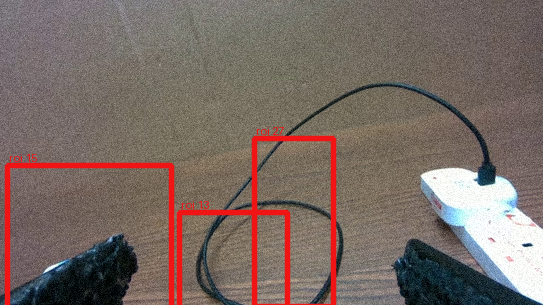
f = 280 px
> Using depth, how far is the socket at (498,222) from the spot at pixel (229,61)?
around 50.1 cm
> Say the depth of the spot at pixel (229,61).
around 57.0 cm
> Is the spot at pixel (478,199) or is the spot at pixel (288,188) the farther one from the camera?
the spot at pixel (288,188)
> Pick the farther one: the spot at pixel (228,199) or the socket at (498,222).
the spot at pixel (228,199)
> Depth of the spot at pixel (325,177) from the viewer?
around 45.4 cm
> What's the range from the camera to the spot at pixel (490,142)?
around 42.7 cm
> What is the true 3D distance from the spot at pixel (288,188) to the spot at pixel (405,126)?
around 27.7 cm
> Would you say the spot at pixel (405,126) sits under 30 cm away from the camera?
no
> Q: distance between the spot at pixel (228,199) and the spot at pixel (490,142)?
around 42.5 cm
